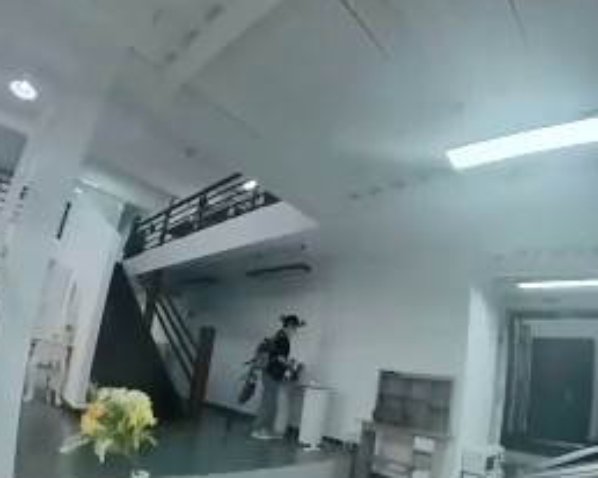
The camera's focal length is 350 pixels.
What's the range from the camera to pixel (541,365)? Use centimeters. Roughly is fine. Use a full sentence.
Seen from the camera, pixel (541,365) lies at a depth of 534 cm.
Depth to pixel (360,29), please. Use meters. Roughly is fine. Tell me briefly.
Pixel (360,29) lies at roughly 1.87 m from the camera.
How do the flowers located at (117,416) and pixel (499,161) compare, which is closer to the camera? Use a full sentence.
Of the flowers located at (117,416) and pixel (499,161), the camera is closer to the flowers located at (117,416).
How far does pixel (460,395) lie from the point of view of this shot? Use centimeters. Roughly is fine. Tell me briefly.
The range from the camera to pixel (460,395) is 322 cm.
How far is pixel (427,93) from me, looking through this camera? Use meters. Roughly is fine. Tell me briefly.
Looking through the camera, pixel (427,93) is about 2.21 m away.
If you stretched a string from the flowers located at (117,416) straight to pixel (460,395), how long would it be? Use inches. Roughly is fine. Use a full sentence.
The actual distance between the flowers located at (117,416) and pixel (460,395) is close to 141 in.
